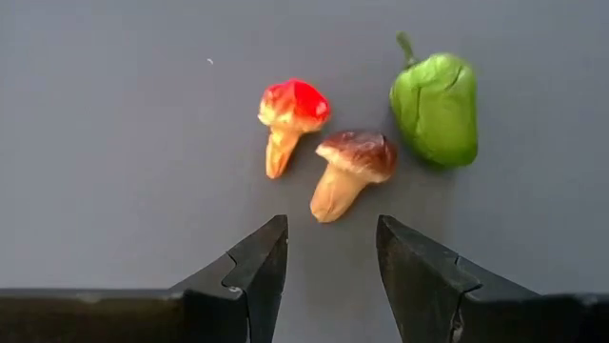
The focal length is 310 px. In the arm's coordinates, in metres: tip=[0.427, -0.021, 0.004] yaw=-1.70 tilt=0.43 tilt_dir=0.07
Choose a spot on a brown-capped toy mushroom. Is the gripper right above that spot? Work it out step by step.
Brown-capped toy mushroom: at (358, 151)
Going straight down, the gripper lands at: (336, 225)
Gap right in the picture ≈ 0.008 m
Gap up in the picture ≈ 0.025 m
Picture right, in the arm's axes = (cos(yaw), sin(yaw)) = (cos(-1.70), sin(-1.70)) = (-0.129, -0.992)
Picture up, in the arm's axes = (-sin(yaw), cos(yaw)) = (0.992, -0.129)
Move = gap right × picture right + gap up × picture up = 0.008 × (-0.129, -0.992) + 0.025 × (0.992, -0.129) = (0.024, -0.011) m
New position = tip + move = (0.427, -0.021) + (0.024, -0.011) = (0.451, -0.032) m
Distance to move = √(0.024² + (-0.011)²) = 0.026 m
Lined up (within 0.02 m)? 0.026 ≥ 0.02, so no
